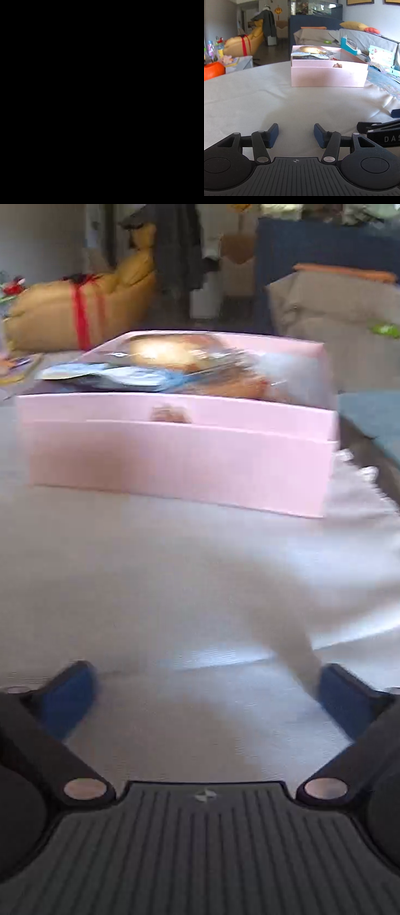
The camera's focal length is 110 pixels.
The distance separating the orange pot near (213, 70) and the pink box near (328, 75) is roughly 56.0 centimetres.
The 3D distance between point (226, 37) and point (363, 113) comes to 452.1 centimetres.
Seen from the camera, point (226, 37) lies at a depth of 296.5 centimetres.
distance from point (285, 101) to point (325, 76) is roughly 11.1 centimetres
The 3D distance between point (309, 140) and point (371, 75) comes to 59.9 centimetres.
Ranking the orange pot near (213, 70) and the pink box near (328, 75) by depth, the farther comes out as the orange pot.
Measured from the camera, point (371, 75) is 55.9 centimetres away.
The range from the camera to point (309, 140) is 15.0 centimetres.
